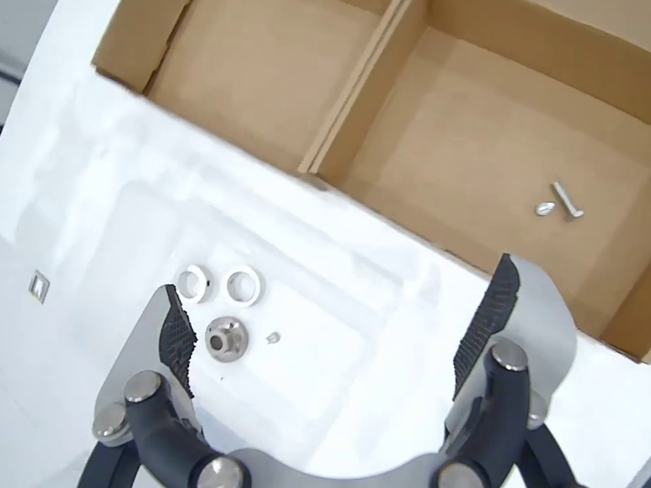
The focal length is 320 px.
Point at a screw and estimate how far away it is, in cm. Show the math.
Pixel: (574, 212)
Endpoints: (552, 184), (580, 217)
Size in the image = √((580 - 552)² + (217 - 184)²) = 43 px
True size ≈ 4.1 cm
Distance from the camera = focal length × true size / size in the image = 320 × 4.1 / 43 = 30.5 cm
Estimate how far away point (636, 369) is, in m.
0.28
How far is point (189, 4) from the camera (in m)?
0.40
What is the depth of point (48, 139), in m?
0.47
